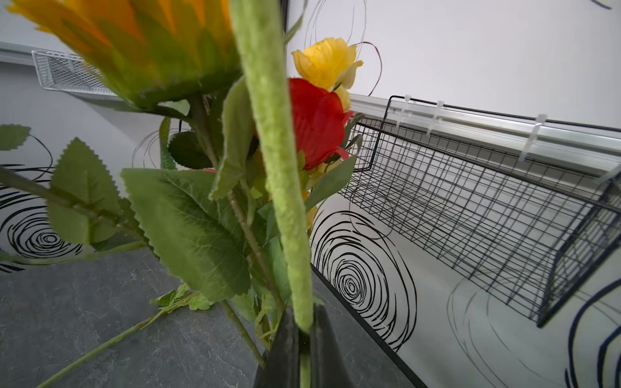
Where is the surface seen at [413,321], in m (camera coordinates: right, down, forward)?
(0.217, 0.238, 0.429)

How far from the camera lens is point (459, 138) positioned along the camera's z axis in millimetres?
308

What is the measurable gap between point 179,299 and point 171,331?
0.05 m

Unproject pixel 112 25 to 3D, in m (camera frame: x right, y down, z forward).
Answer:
(-0.054, -0.044, 0.061)

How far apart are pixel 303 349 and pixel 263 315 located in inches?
3.52

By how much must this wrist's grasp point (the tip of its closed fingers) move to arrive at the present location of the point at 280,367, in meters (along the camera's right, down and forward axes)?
(-0.007, -0.005, -0.035)

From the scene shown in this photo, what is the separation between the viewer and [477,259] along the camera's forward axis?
1.117ft

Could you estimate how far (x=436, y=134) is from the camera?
0.33 meters

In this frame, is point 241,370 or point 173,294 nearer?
point 241,370

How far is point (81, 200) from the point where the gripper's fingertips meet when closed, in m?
0.12

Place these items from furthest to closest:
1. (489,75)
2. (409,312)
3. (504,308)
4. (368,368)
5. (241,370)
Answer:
(409,312) → (368,368) → (241,370) → (504,308) → (489,75)

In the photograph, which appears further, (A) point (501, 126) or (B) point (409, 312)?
(B) point (409, 312)

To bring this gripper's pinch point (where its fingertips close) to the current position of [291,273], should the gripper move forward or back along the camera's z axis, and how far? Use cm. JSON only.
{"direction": "back", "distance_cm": 2.7}

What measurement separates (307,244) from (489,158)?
0.34 m

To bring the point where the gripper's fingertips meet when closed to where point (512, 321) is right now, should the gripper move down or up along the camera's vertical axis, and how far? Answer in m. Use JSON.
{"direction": "down", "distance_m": 0.122}

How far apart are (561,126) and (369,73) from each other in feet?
0.98

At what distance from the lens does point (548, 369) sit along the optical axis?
0.29 m

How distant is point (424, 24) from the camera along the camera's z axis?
1.146 feet

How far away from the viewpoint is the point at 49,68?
369 mm

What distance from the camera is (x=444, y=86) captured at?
1.104 ft

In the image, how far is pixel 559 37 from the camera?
0.797 feet

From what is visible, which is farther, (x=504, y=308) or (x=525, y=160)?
(x=504, y=308)

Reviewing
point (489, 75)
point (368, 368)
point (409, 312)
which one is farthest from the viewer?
point (409, 312)

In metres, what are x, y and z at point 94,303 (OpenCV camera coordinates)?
(-0.403, 0.198, 0.416)

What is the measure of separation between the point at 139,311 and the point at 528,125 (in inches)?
26.07

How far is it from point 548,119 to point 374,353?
0.43 meters

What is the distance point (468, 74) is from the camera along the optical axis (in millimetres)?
311
